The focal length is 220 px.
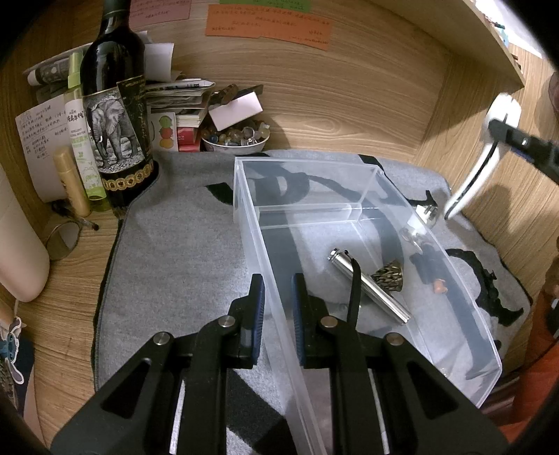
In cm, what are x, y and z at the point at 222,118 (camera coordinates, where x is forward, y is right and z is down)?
(26.5, -8.1, -15.1)

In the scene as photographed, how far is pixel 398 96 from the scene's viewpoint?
0.35 metres

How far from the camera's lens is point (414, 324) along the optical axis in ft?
0.56

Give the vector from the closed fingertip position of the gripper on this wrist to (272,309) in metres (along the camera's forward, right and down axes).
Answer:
(-0.033, -0.003, 0.005)

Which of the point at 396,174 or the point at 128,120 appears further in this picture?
the point at 396,174

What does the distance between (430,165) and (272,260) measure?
18.85 inches

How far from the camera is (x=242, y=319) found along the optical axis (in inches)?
3.18

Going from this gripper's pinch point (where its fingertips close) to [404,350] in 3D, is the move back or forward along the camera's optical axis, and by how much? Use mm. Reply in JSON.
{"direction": "back", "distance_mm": 74}

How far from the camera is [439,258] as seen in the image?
15.2 cm

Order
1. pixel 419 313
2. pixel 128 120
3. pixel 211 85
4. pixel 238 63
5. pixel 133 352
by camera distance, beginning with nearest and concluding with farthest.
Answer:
pixel 133 352 < pixel 128 120 < pixel 419 313 < pixel 211 85 < pixel 238 63

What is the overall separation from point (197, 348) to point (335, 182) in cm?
20.3

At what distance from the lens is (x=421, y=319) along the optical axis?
6.73 inches

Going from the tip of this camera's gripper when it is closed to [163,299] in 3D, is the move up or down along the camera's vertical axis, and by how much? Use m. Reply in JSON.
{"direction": "down", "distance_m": 0.026}

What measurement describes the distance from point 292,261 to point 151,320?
141 mm

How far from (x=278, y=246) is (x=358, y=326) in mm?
110

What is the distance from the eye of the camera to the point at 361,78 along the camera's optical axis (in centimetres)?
31.9

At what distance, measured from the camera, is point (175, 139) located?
23.7 cm

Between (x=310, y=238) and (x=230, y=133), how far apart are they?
0.607 ft

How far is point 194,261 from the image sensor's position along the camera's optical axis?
185 millimetres

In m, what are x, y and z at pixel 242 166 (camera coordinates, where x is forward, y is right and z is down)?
(0.168, -0.030, -0.048)

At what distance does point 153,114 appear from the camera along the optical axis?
20.2cm

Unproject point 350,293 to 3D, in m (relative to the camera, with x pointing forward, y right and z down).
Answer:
(0.190, 0.067, 0.063)

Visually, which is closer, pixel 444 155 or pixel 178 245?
pixel 178 245

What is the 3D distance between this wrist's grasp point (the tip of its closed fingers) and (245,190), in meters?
0.07

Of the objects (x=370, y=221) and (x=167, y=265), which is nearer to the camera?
(x=167, y=265)

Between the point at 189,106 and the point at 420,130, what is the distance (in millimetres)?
514

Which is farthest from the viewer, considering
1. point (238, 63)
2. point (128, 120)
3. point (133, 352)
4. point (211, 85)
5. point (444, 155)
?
point (444, 155)
